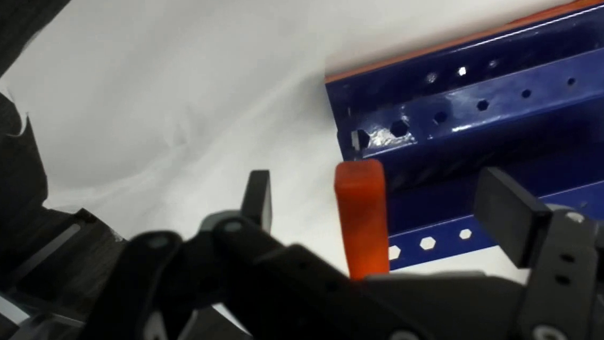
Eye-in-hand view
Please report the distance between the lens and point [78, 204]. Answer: Point [78, 204] sits about 26.6 centimeters away.
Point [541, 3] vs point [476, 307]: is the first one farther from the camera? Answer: Yes
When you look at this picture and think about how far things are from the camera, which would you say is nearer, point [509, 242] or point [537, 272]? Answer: Point [537, 272].
